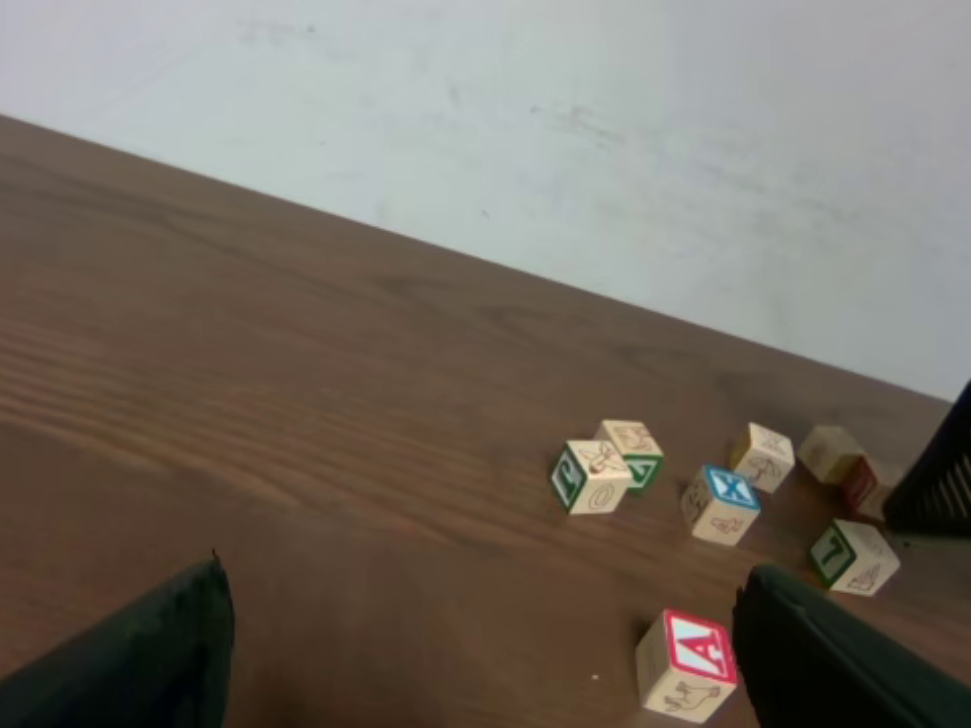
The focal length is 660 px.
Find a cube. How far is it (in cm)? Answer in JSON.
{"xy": [717, 506], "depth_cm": 36.8}
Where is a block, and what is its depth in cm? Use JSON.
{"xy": [852, 557], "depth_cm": 36.4}
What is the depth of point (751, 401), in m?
0.543
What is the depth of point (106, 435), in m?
0.307
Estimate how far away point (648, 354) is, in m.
0.554
